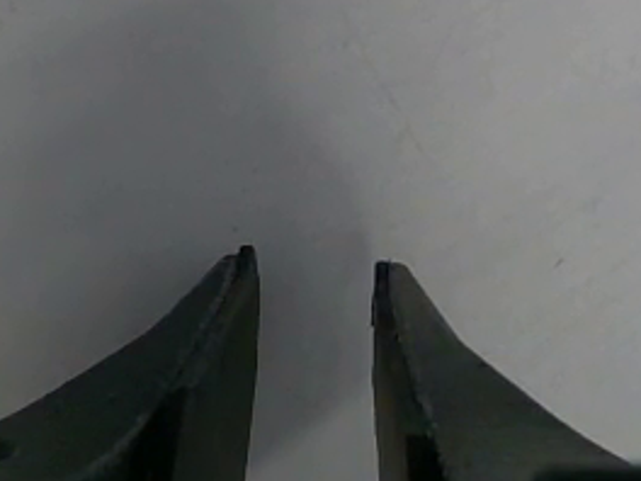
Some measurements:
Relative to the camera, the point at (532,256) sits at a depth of seven inches.
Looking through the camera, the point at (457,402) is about four inches away.
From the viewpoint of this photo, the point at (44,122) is five inches away.
